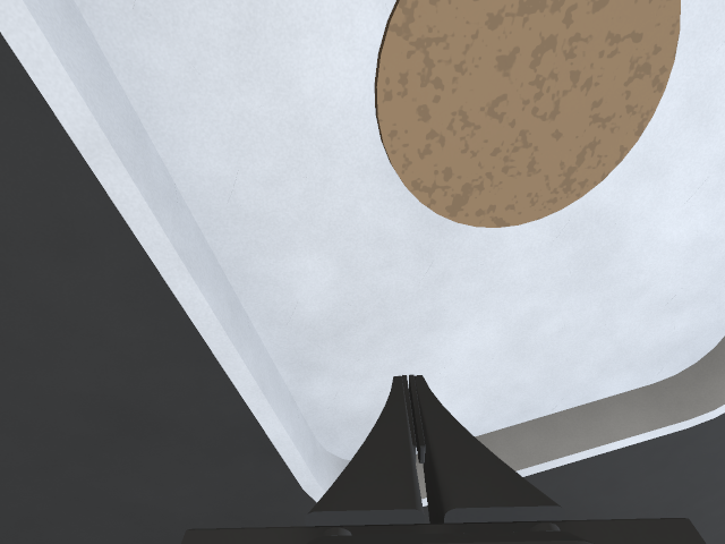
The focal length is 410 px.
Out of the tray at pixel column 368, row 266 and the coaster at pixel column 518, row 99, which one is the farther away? tray
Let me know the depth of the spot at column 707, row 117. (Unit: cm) 13.5
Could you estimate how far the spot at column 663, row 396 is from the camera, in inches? 8.1
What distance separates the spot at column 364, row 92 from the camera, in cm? 11.5
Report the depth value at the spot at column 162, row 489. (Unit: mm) 202
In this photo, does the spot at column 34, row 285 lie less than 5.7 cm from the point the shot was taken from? No
